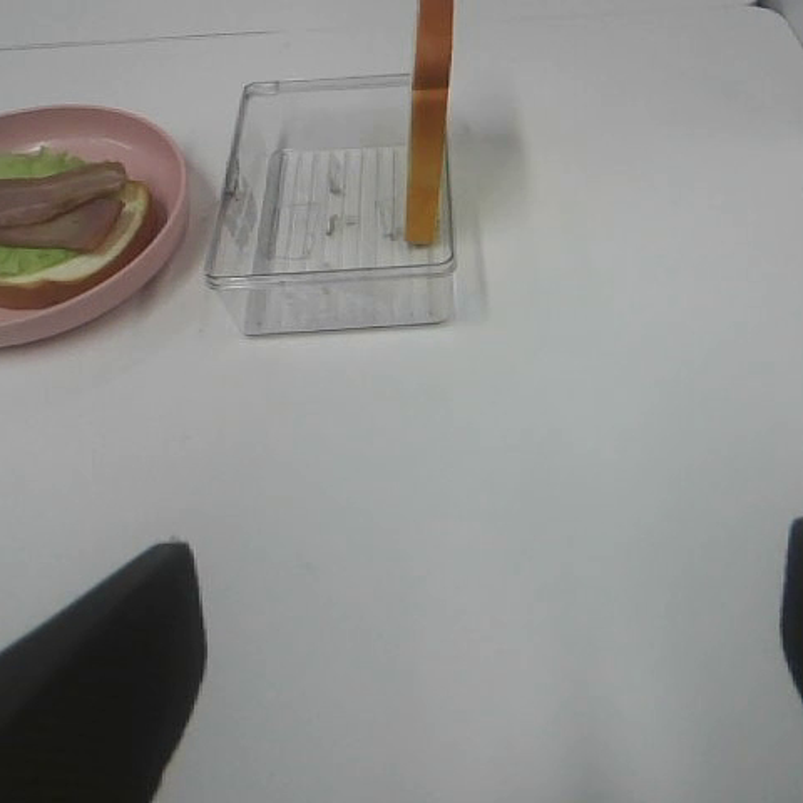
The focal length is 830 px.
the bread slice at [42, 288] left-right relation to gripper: left
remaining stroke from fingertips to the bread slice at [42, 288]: 362 mm
